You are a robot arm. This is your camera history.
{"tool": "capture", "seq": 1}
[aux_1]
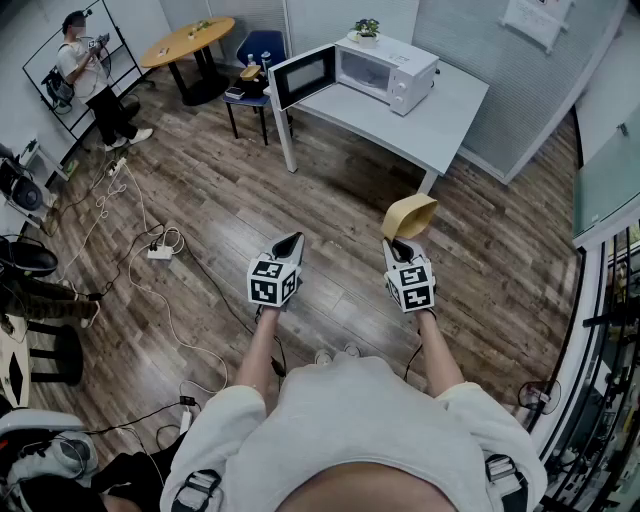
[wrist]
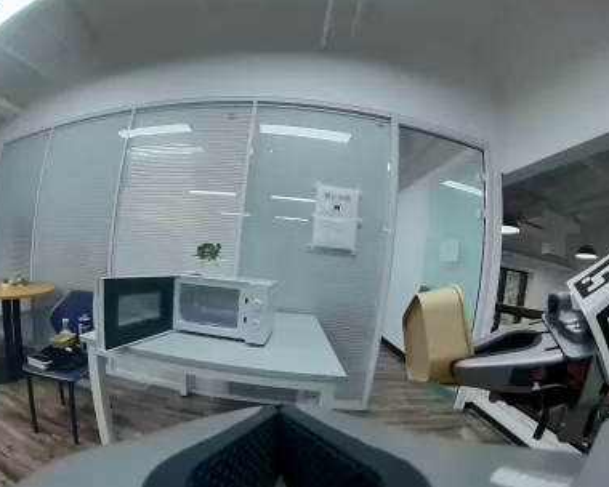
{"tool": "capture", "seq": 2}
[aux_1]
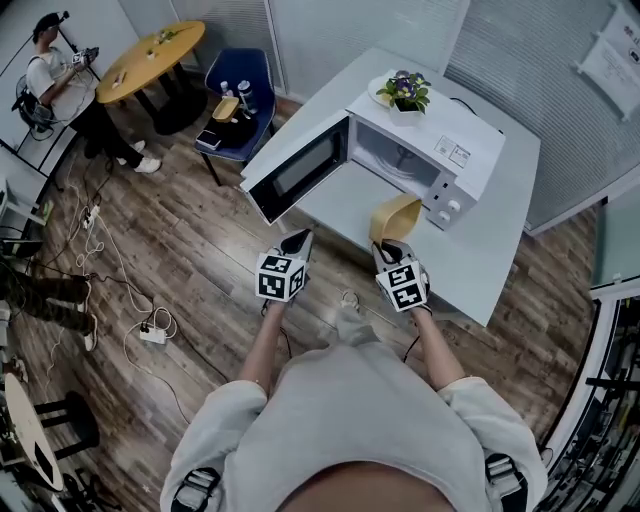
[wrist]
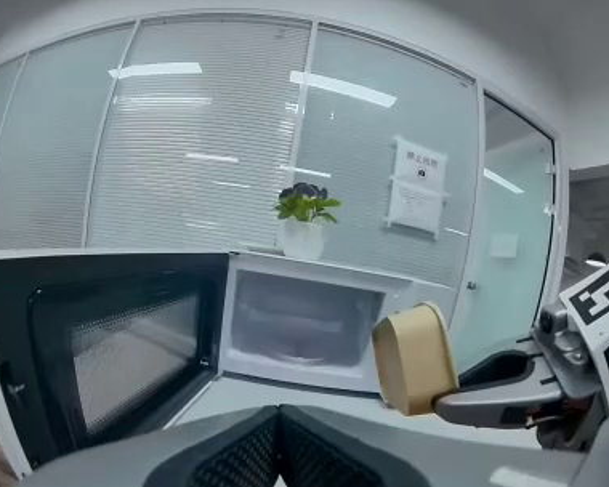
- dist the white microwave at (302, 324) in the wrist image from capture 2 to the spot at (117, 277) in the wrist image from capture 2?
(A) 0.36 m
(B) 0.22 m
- A
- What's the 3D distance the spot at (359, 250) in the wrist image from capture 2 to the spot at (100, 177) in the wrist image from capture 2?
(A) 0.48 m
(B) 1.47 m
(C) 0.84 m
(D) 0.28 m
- B
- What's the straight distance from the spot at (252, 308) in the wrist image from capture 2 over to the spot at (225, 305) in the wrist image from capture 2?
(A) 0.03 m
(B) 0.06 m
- B
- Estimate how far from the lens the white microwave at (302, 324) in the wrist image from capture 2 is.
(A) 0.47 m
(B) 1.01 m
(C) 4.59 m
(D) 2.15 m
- A
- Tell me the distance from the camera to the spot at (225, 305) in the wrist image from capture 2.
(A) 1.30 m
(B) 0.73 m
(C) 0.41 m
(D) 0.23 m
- C
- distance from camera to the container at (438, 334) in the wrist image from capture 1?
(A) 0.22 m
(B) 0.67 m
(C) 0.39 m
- A
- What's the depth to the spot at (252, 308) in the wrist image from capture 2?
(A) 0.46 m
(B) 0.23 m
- A
